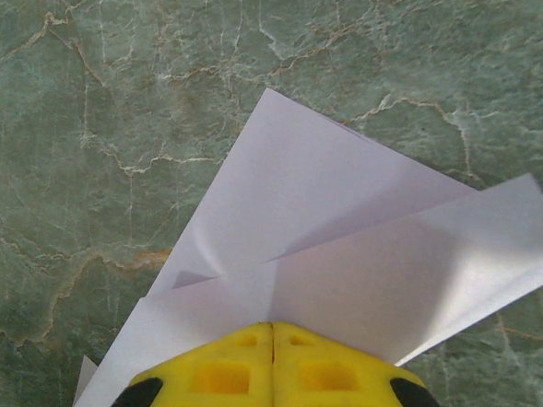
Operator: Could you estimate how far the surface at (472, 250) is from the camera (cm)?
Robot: 7.3 cm
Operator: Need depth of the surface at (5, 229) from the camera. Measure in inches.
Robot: 5.9 in
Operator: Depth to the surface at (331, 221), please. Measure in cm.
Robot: 8.9 cm
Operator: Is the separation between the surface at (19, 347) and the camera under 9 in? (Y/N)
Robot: Y
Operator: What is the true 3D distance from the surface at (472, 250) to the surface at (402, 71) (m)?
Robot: 0.043 m
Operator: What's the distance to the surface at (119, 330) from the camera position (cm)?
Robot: 11.9 cm
